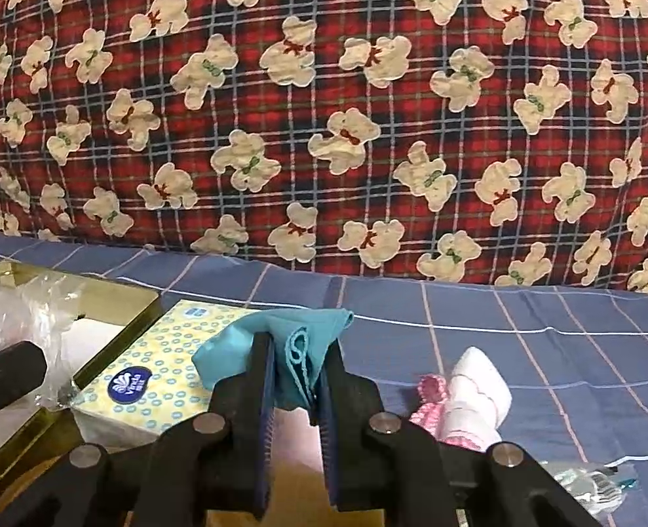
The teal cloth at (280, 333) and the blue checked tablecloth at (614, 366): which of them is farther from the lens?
the blue checked tablecloth
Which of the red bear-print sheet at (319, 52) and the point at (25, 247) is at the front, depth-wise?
the red bear-print sheet at (319, 52)
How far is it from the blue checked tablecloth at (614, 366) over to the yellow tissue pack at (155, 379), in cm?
37.5 cm
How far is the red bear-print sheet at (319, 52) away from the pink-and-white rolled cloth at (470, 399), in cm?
34.7 cm
